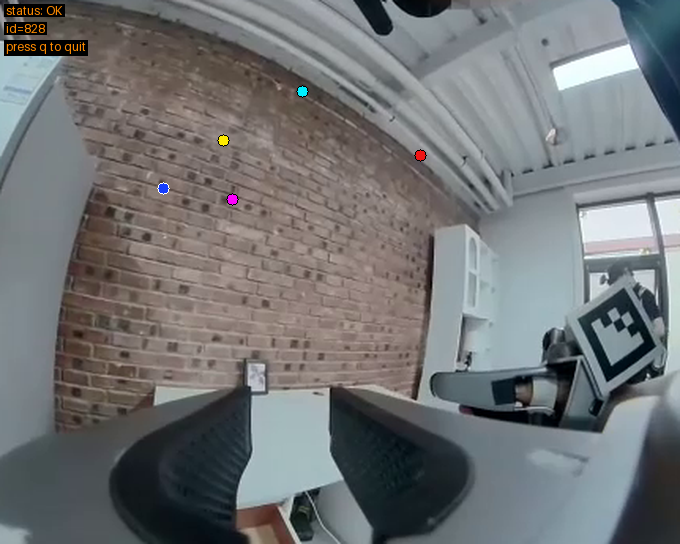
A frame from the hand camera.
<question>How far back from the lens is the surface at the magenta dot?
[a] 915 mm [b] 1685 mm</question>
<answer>[a]</answer>
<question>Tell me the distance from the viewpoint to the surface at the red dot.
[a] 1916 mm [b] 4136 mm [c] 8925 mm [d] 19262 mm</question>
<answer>[a]</answer>
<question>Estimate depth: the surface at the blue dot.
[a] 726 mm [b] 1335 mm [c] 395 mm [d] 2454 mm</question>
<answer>[a]</answer>
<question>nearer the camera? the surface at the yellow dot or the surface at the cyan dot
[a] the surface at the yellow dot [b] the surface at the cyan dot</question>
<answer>[a]</answer>
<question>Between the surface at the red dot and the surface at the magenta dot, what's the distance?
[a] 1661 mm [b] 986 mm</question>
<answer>[a]</answer>
